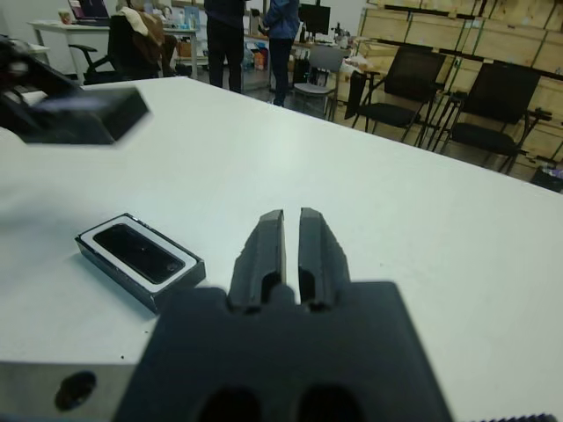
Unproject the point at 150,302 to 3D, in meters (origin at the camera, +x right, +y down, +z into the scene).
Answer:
(-0.104, 0.057, 0.194)

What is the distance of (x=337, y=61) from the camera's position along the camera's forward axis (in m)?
2.451

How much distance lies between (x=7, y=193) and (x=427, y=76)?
2.579 metres

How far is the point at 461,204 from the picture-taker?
0.398 metres

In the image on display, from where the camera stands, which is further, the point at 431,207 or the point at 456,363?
the point at 431,207

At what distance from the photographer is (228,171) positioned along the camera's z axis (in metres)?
0.399

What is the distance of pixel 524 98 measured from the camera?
6.006ft

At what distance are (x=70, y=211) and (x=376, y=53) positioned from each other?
9.619 feet

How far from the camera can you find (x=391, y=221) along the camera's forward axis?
343 millimetres

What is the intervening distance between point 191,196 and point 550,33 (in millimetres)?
2775

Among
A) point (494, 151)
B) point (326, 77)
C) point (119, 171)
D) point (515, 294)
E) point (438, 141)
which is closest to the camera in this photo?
point (515, 294)

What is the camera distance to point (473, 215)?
1.236 feet

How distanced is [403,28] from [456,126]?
42.43 inches

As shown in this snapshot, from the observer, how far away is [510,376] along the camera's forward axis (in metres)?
0.194

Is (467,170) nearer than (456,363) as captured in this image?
No

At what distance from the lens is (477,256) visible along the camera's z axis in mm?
304

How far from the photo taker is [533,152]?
80.29 inches

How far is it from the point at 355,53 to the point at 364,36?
6.19 inches

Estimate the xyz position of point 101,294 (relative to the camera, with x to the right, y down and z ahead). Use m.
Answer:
(-0.153, 0.055, 0.211)

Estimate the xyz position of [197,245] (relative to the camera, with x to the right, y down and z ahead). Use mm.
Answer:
(-95, 20, 266)

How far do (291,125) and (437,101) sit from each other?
218.3cm

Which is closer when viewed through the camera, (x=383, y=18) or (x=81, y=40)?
(x=81, y=40)

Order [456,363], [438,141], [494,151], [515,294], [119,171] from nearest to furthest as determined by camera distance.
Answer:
[456,363] → [515,294] → [119,171] → [494,151] → [438,141]
